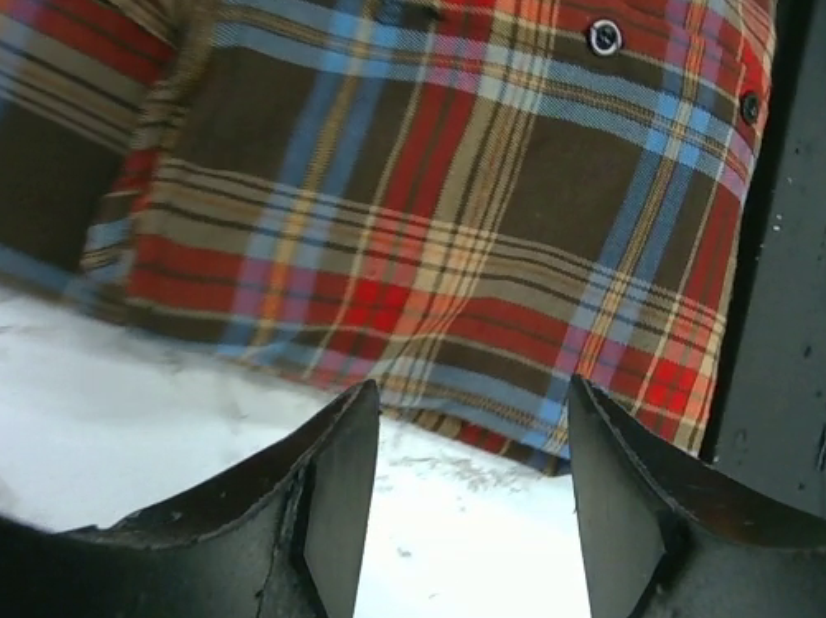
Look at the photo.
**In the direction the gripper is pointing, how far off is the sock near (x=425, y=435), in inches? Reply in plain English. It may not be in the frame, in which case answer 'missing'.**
missing

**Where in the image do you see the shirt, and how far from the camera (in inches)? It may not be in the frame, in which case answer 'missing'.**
(x=437, y=165), 8.3 inches

